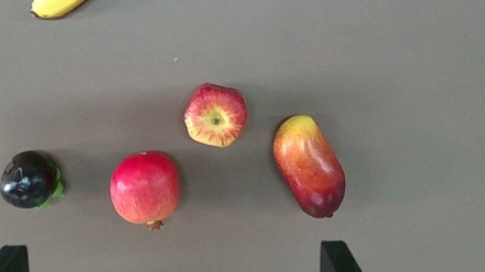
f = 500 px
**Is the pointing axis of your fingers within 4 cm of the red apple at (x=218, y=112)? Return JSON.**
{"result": true}

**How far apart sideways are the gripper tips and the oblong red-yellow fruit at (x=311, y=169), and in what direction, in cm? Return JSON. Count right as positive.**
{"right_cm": 12.0}

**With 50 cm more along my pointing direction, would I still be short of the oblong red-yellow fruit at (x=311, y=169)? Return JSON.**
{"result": false}

